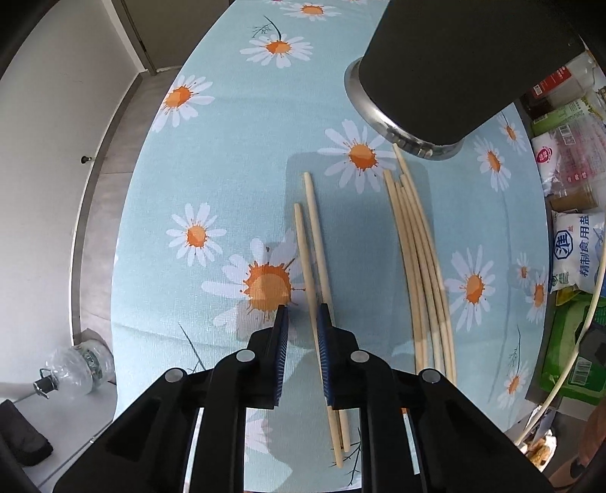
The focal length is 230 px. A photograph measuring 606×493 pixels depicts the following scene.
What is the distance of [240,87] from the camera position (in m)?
0.139

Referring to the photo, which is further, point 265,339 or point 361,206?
point 361,206

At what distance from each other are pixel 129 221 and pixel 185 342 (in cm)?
8.7

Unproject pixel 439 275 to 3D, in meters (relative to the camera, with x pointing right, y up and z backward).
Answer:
(0.094, -0.015, -0.143)

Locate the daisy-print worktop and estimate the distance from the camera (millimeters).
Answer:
(212, 125), 135 millimeters

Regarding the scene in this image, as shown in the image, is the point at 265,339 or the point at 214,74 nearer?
the point at 265,339

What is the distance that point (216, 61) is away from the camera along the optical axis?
0.457ft

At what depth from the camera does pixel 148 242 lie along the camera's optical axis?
0.124m

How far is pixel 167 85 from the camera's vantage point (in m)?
1.010

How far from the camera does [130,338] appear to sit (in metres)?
0.116

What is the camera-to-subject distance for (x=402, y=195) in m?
0.145

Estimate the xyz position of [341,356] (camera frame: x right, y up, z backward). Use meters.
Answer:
(0.014, -0.038, -0.080)

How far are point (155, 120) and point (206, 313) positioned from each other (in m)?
0.147

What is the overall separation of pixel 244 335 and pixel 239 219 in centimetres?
6.7

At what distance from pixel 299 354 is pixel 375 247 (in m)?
0.079

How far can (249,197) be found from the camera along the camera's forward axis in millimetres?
134

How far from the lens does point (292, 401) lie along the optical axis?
0.414 feet

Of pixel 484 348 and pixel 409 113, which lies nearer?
pixel 409 113
